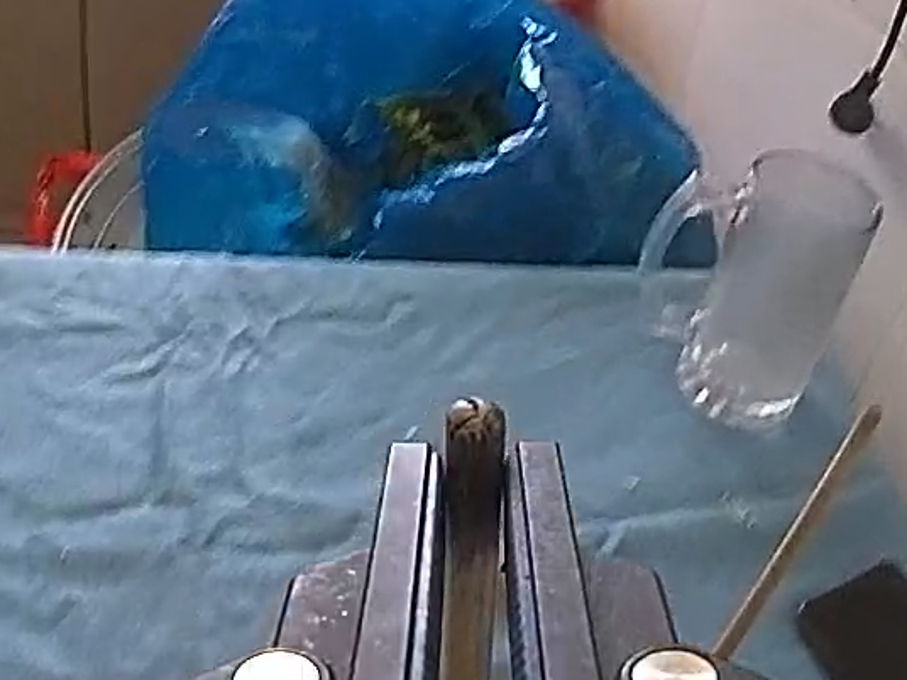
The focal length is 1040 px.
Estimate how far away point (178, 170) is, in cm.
79.0
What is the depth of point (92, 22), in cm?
149.2
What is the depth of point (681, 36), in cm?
114.9
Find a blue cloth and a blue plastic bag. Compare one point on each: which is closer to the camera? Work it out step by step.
Blue cloth: pixel (9, 496), depth ≈ 47.0 cm
Blue plastic bag: pixel (273, 153), depth ≈ 85.4 cm
Depths: 47.0 < 85.4
Answer: blue cloth
